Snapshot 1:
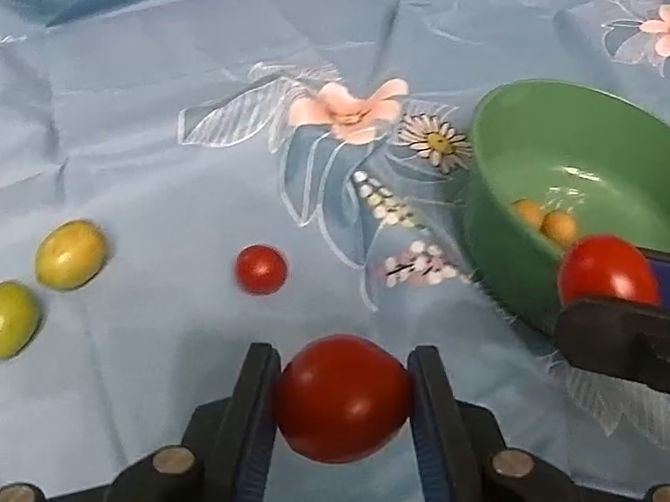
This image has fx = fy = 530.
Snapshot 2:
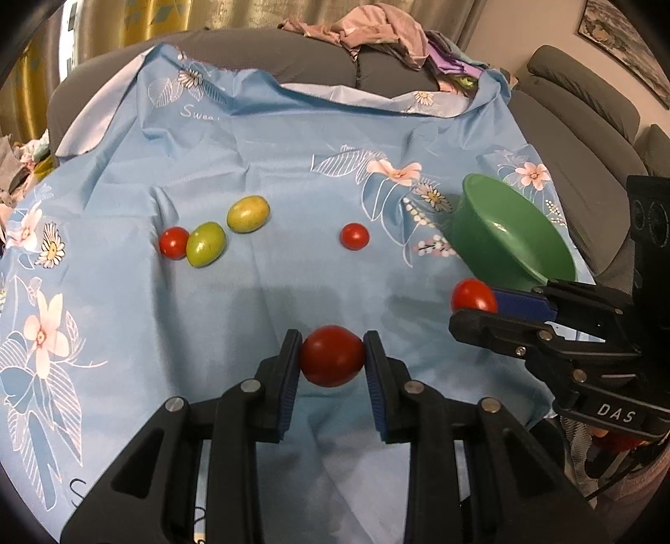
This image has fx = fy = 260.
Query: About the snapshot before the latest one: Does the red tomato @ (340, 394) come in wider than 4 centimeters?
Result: nope
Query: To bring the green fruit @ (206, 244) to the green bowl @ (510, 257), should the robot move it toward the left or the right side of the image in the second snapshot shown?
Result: right
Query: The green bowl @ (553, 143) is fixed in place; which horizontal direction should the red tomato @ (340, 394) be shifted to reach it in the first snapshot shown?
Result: right
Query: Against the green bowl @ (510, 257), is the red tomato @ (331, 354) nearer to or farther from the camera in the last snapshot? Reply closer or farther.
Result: closer
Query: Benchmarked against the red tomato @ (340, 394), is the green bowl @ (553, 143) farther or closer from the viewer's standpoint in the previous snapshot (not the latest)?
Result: farther
